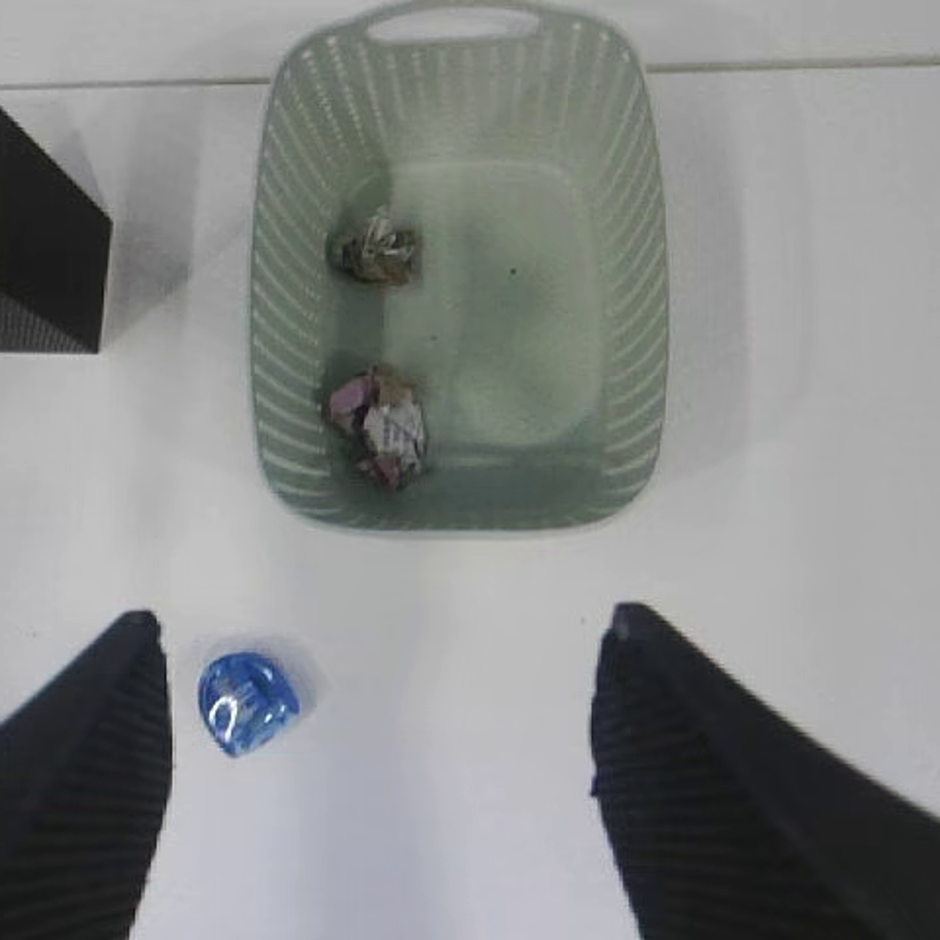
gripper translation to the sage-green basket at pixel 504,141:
6.8 cm to the right, 1.0 cm up, 36.6 cm forward
